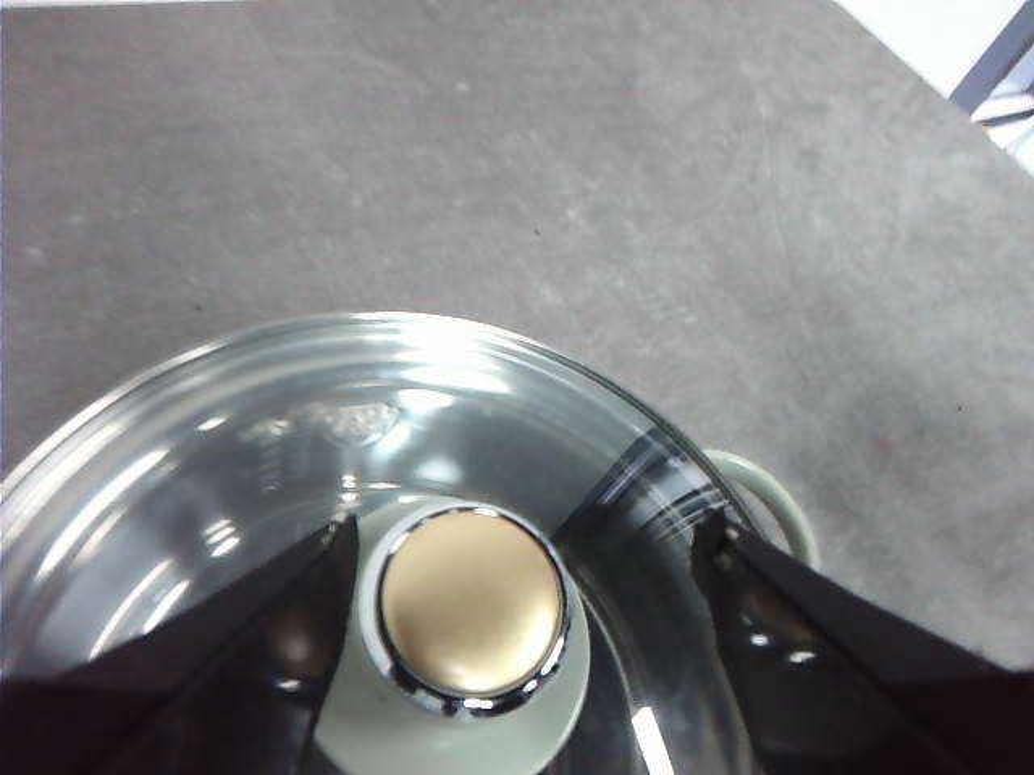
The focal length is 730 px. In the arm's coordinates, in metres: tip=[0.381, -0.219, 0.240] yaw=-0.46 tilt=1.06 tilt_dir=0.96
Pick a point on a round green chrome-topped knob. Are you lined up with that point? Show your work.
Round green chrome-topped knob: at (472, 603)
Spot straight below the gripper: (494, 600)
Offset right in the picture ≈ -0.004 m
Offset up in the picture ≈ -0.001 m
Picture right, in the arm's axes = (cos(yaw), sin(yaw)) = (cos(-0.46), sin(-0.46)) = (0.896, -0.444)
Picture up, in the arm's axes = (-sin(yaw), cos(yaw)) = (0.444, 0.896)
Move = offset right * picture right + offset up * picture up = -0.004 * (0.896, -0.444) + (-0.001) * (0.444, 0.896) = (-0.004, 0.001) m
New position = tip + move = (0.381, -0.219) + (-0.004, 0.001) = (0.377, -0.218) m
Distance to move = sqrt((-0.004)^2 + 0.001^2) = 0.004 m
Lined up (within 0.02 m)? 0.004 < 0.02, so yes
